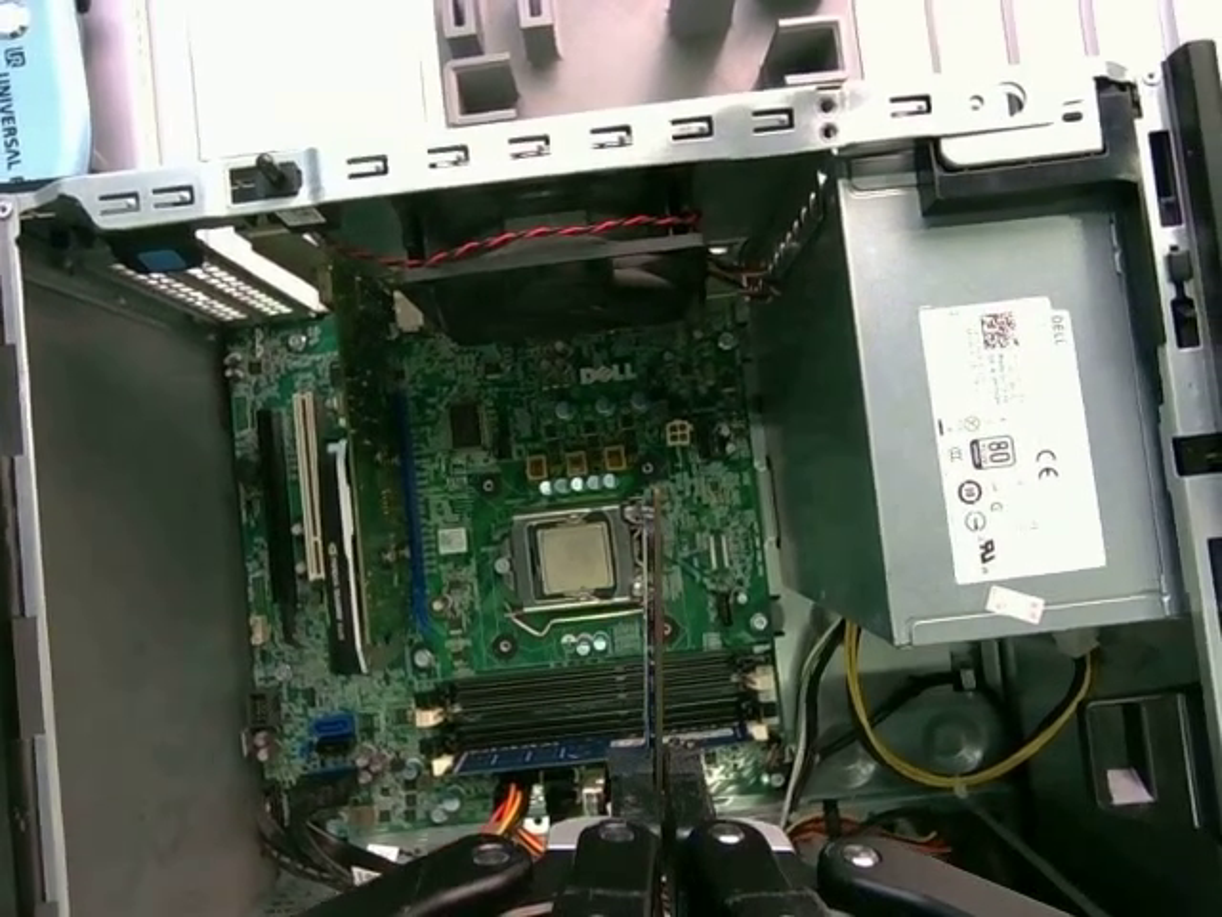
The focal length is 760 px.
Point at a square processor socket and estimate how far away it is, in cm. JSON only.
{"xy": [569, 553], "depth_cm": 34.8}
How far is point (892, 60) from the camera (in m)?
0.379
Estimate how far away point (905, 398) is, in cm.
21.3
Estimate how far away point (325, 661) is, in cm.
35.2
